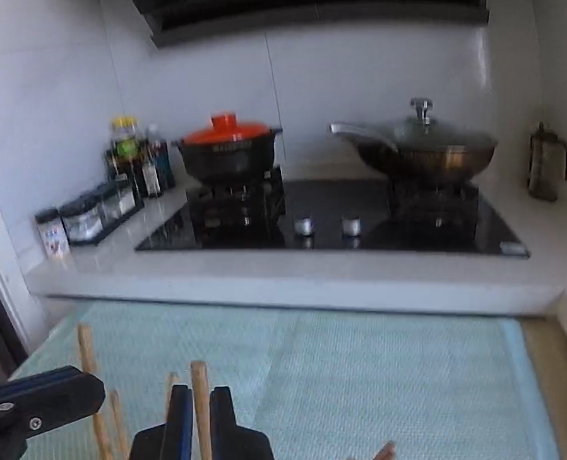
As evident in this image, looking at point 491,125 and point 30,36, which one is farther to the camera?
point 491,125

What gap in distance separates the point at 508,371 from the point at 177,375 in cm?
44.5

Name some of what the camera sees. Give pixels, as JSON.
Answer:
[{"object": "chopstick", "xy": [204, 431]}]

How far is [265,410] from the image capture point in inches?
16.37

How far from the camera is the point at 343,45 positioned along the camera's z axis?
945 mm

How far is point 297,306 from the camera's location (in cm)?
58.6

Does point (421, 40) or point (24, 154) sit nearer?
point (24, 154)

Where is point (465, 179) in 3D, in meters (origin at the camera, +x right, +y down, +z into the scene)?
(0.353, -0.107, 0.689)

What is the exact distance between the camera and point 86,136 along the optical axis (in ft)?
3.019

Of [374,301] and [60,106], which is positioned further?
[60,106]

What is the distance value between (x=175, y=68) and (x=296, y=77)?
34.4cm

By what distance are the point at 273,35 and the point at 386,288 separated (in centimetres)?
75.0

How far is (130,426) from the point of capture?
389mm

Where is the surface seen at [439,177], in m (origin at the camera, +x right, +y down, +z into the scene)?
(0.288, -0.103, 0.672)

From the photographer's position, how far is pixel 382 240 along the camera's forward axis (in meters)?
0.669

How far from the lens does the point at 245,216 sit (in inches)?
31.76

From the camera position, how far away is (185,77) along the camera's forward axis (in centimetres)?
104.1

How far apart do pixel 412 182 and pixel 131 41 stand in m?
0.881
